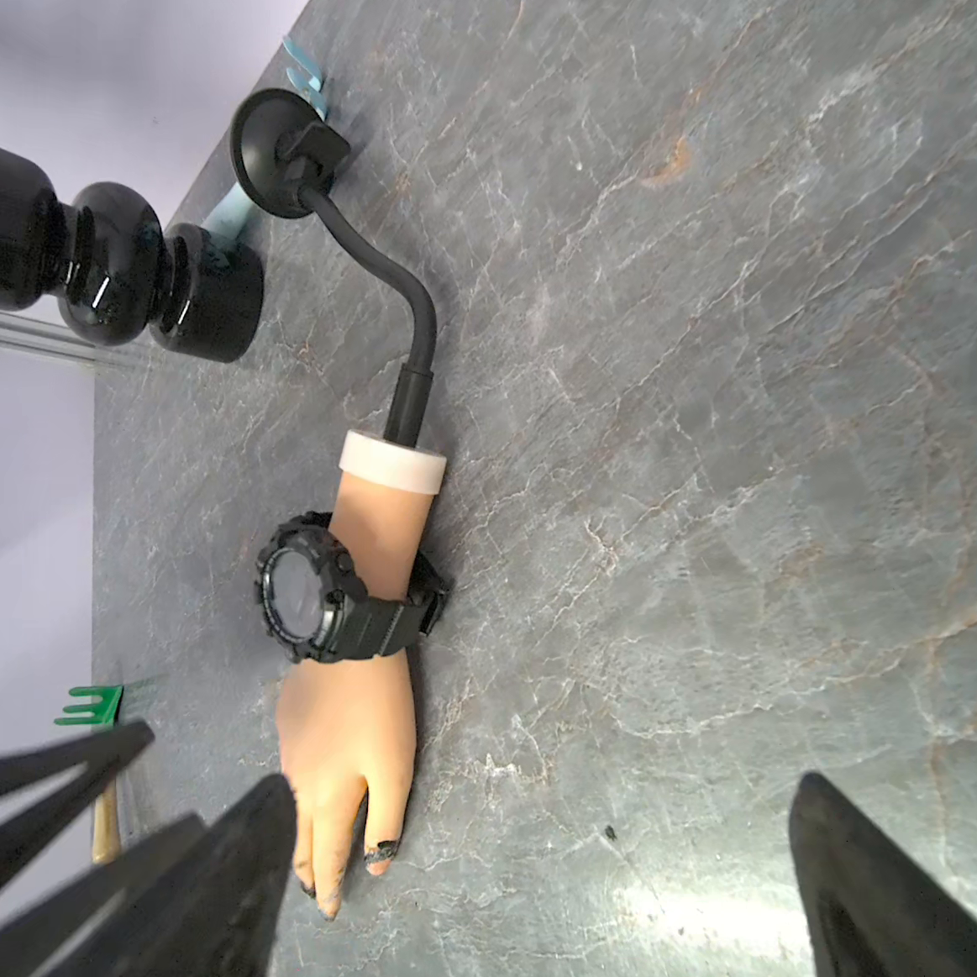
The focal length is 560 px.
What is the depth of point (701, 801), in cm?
19.8
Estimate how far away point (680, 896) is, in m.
0.200
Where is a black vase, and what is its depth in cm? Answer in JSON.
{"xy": [3, 246], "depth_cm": 33.8}
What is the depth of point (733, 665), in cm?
19.5
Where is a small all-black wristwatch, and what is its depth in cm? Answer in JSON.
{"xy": [328, 621], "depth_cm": 23.7}
